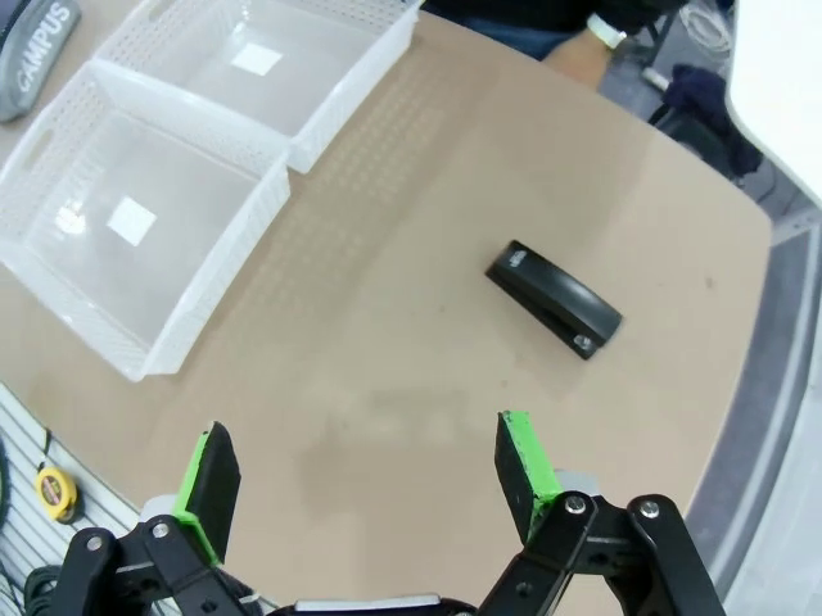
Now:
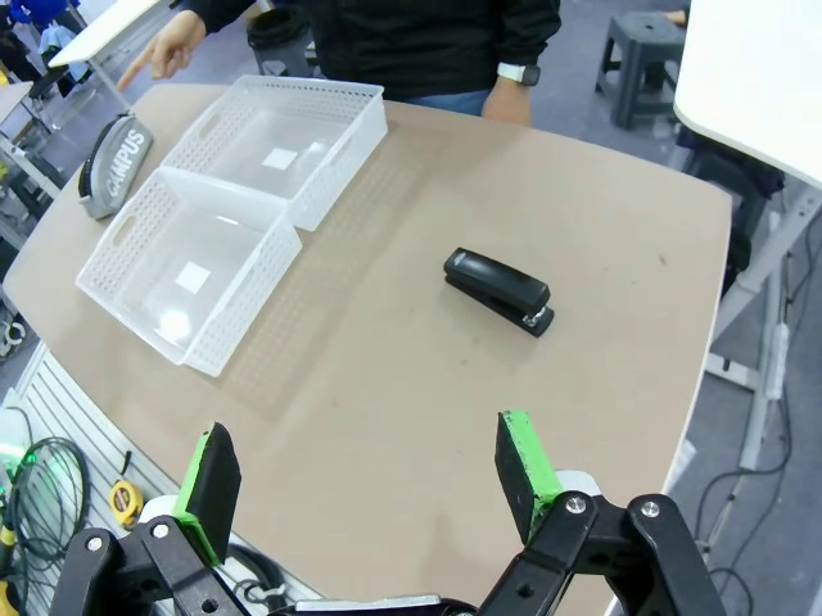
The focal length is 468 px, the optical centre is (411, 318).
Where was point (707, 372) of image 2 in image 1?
hidden
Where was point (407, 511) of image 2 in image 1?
[434, 553]
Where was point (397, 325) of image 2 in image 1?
[424, 327]
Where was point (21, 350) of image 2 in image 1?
out of view
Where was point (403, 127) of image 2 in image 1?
[429, 45]
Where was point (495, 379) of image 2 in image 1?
[538, 407]
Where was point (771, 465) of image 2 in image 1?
hidden
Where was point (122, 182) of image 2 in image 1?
[36, 73]
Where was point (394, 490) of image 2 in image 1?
[420, 531]
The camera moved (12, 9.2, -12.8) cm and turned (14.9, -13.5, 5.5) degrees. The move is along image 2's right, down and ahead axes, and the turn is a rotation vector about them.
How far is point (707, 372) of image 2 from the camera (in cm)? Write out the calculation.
Same point in image 1: hidden, so can't triangulate
Estimated depth ≈ 122.6 cm
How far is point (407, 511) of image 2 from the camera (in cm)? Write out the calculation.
Same point in image 1: (434, 553)
Lens distortion: too large to triangulate
Estimated depth ≈ 40.2 cm
